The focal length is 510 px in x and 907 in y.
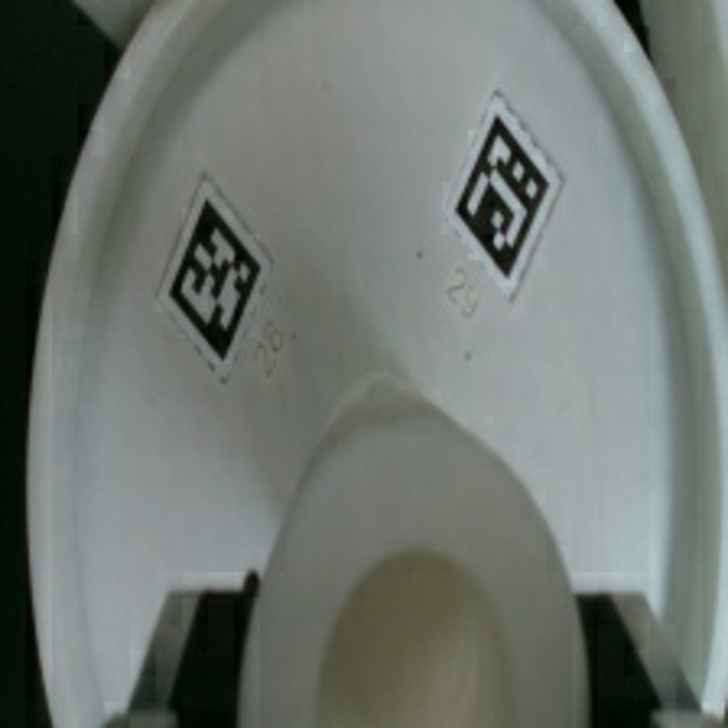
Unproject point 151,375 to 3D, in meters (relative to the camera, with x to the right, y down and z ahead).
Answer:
(-0.067, 0.003, 0.159)

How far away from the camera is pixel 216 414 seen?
0.159 meters

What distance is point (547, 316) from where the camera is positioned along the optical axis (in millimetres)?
156

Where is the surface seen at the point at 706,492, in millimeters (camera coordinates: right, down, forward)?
(99, 22, 151)

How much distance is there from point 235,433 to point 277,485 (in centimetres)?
1.6

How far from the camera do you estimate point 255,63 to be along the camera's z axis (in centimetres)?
15.6

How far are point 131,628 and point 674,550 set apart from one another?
0.167 m

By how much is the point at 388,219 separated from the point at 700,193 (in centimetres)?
8.8

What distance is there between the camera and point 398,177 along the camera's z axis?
0.156 metres

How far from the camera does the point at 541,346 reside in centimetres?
15.6

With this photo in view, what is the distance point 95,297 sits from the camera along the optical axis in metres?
0.156

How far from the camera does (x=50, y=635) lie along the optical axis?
0.149 meters

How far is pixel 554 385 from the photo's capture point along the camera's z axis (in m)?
0.156
